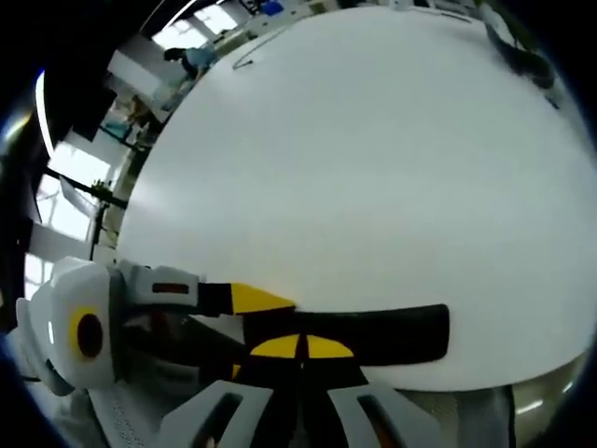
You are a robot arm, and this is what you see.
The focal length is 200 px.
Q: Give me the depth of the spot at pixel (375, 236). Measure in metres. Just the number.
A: 0.141
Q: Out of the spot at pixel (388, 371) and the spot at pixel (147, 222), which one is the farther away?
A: spot at pixel (147, 222)
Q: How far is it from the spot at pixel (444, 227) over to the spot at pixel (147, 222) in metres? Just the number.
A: 0.519
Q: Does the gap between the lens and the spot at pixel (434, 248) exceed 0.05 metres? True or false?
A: true
